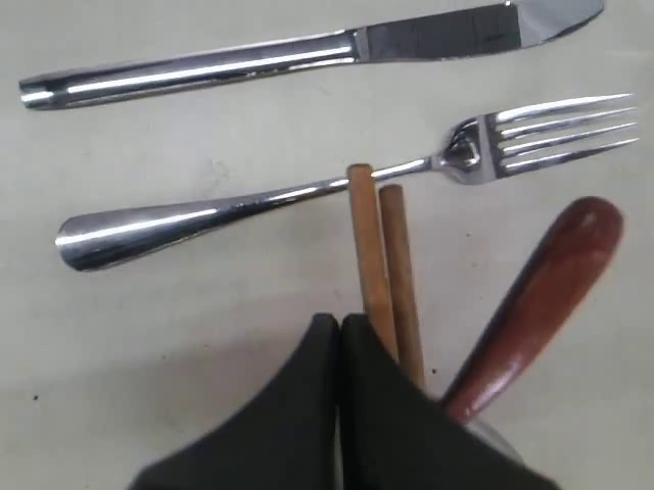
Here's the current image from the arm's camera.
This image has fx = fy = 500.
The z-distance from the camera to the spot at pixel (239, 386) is 18.5 cm.
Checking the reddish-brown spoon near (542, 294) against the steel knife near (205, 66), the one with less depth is the reddish-brown spoon.
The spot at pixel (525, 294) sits 12.1 cm from the camera.
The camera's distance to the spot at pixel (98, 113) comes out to 16.7 cm.
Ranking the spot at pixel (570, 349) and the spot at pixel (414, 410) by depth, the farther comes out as the spot at pixel (570, 349).
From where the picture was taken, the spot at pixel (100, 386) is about 17.6 cm away.
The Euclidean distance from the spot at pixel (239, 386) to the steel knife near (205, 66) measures 11.4 cm.
